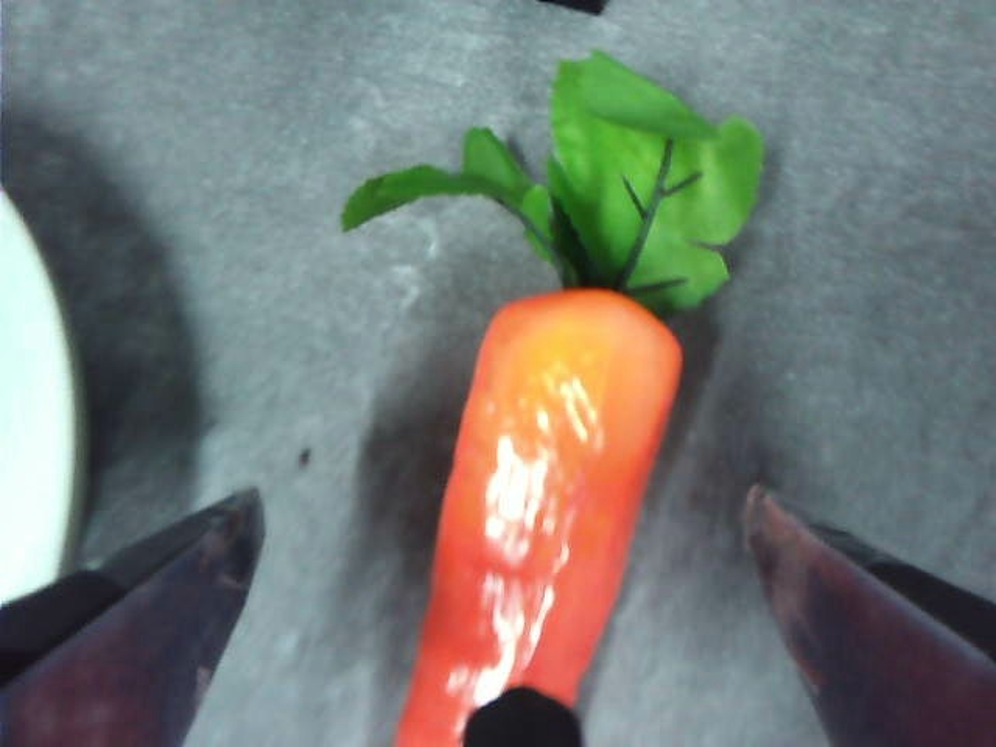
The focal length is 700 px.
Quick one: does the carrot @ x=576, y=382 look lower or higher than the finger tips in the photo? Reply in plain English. In the photo, the carrot @ x=576, y=382 appears higher than the finger tips.
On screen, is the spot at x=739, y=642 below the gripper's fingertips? Yes.
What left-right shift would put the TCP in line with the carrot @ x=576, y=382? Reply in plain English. Measured left/right from the fingertips, the carrot @ x=576, y=382 sits 1.1 centimetres to the right.
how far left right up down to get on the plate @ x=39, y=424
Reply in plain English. The alignment correction needed for the plate in the gripper frame is 10.4 centimetres to the left and 0.5 centimetres up.
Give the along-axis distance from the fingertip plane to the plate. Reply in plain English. The fingertips would draw level with the plate after a forward move of 2.7 centimetres.
